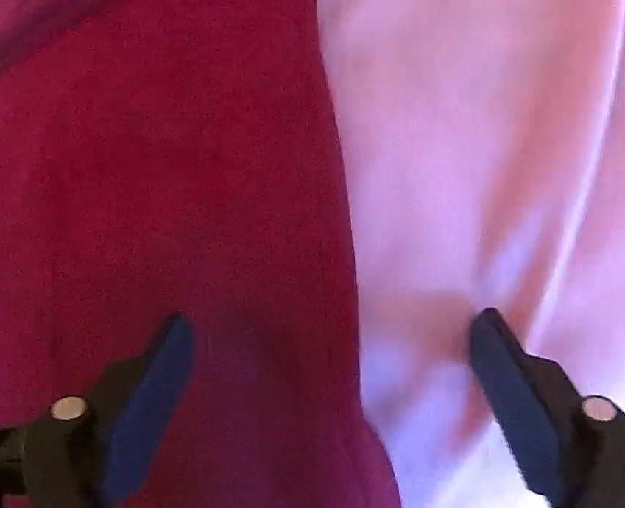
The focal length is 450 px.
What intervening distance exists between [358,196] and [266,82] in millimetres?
62

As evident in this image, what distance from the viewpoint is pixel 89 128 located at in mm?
191

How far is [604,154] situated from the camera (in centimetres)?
12.2

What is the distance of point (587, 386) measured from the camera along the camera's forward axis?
0.103 m

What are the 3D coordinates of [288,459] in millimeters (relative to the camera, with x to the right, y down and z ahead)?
(-7, 56, 114)

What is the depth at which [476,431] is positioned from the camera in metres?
0.113

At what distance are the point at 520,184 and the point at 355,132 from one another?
0.199ft

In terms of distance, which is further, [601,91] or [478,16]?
[478,16]

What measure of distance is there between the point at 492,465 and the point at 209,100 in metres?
0.164

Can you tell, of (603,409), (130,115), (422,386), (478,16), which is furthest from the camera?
(130,115)

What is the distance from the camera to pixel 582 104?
0.127m

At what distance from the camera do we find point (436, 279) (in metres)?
0.131

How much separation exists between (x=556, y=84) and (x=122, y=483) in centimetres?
16.9

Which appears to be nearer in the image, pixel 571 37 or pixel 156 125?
pixel 571 37

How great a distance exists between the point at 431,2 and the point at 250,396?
0.159 m

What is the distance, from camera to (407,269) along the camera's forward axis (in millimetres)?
135

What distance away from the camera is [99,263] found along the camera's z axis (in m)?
0.156

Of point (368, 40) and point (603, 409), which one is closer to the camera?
point (603, 409)

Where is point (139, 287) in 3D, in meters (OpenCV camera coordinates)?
(-0.059, 0.012, 0.146)

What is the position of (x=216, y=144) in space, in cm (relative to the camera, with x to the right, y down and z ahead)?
(-3.6, -4.0, 16.3)

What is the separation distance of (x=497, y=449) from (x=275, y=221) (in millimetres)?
97

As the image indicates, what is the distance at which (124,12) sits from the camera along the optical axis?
0.219 metres

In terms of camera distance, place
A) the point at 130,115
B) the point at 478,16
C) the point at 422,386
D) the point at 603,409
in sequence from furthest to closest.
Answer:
1. the point at 130,115
2. the point at 478,16
3. the point at 422,386
4. the point at 603,409
